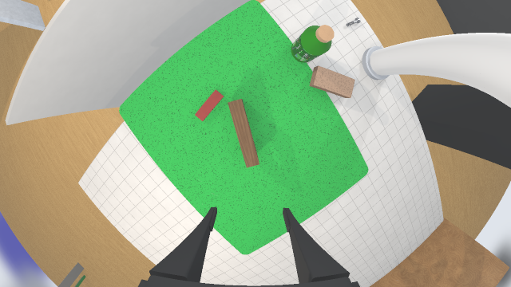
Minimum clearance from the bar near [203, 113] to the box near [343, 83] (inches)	7.9
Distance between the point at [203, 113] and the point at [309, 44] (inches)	10.6
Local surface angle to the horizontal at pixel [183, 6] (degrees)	90
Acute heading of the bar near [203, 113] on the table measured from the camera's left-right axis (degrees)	48
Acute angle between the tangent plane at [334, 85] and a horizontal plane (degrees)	0
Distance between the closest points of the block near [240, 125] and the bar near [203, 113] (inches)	0.8
